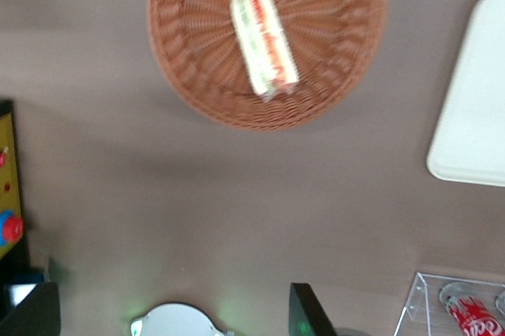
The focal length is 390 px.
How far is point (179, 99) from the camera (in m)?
0.592
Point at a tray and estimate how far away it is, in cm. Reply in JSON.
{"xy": [487, 108], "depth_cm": 54.1}
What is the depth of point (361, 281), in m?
0.677
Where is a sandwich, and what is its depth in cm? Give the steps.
Position in the image: (266, 39)
Edge pixels: (241, 50), (284, 35)
Size in the image = √((284 - 241)² + (50 - 35)²) = 46 px
Real size ≈ 5.4 cm
Distance = focal length · real size / size in the image = 390 · 5.4 / 46 = 45.8 cm
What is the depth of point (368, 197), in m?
0.616
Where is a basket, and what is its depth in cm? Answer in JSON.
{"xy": [194, 68], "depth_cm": 55.9}
